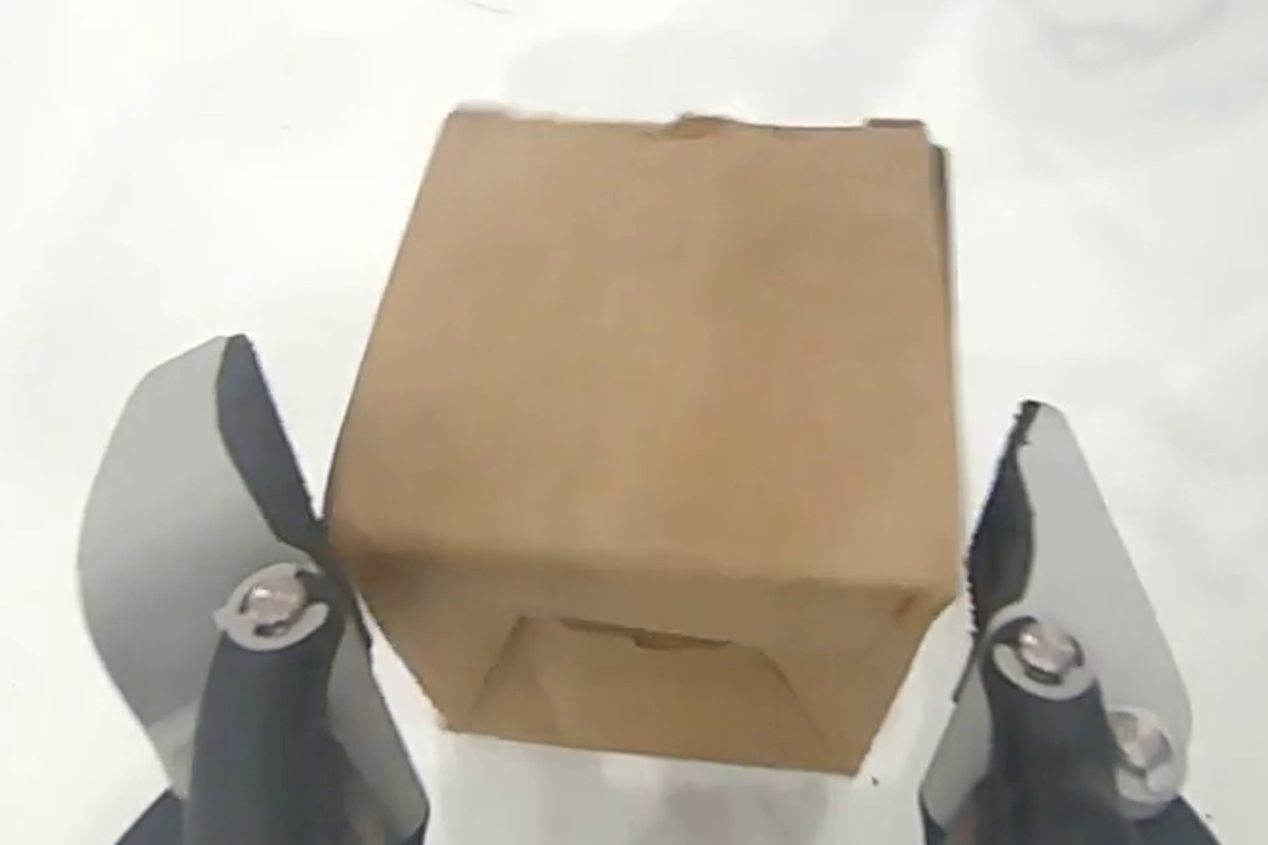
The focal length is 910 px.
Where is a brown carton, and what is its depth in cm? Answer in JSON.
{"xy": [648, 451], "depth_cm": 10.4}
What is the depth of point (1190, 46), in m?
0.27
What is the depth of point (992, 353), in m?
0.22
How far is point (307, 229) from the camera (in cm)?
25.5
